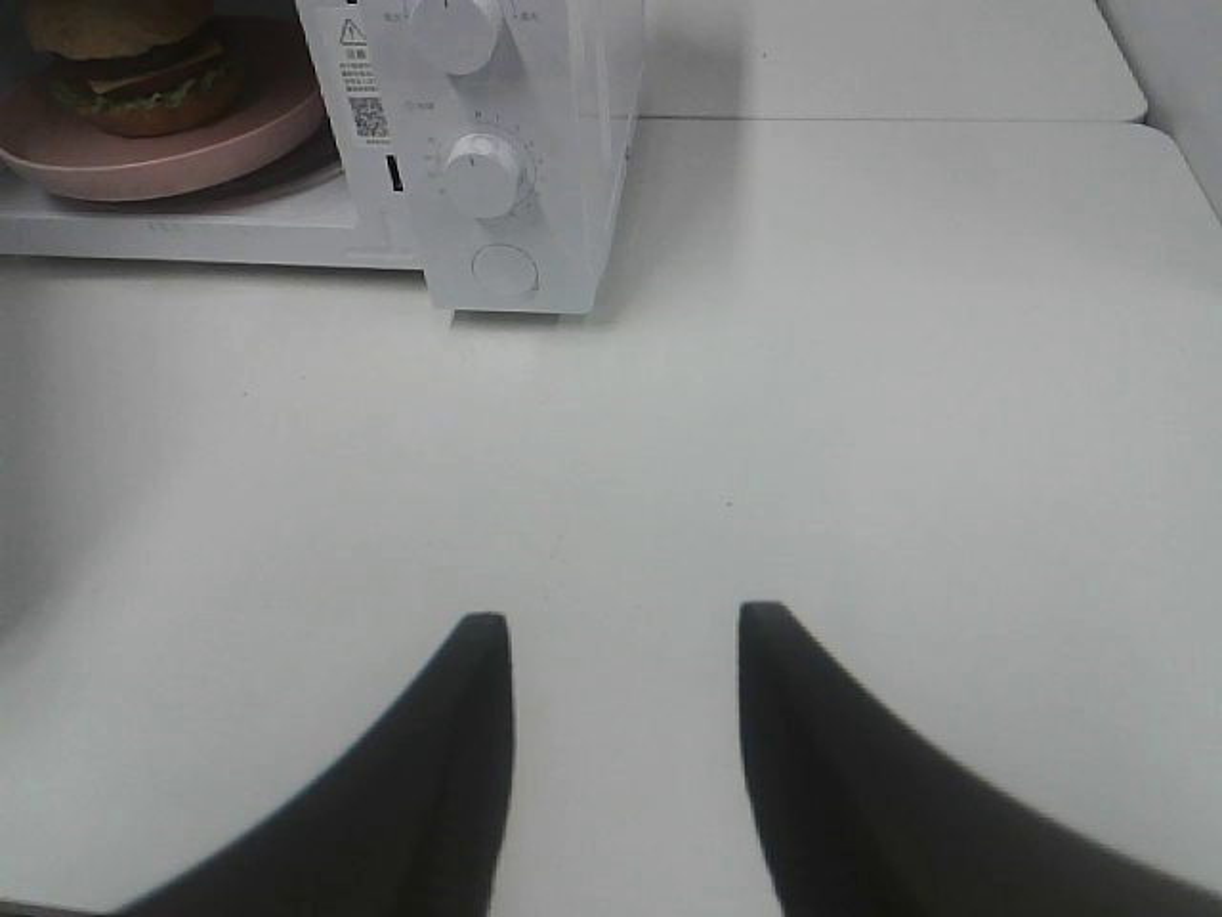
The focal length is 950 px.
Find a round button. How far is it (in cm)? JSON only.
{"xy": [506, 272], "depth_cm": 50.9}
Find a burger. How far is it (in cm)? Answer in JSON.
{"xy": [146, 67], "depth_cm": 57.4}
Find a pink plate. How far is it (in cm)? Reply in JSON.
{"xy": [52, 148], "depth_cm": 57.4}
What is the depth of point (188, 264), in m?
0.601
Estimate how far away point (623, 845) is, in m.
0.346
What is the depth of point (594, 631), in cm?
40.6
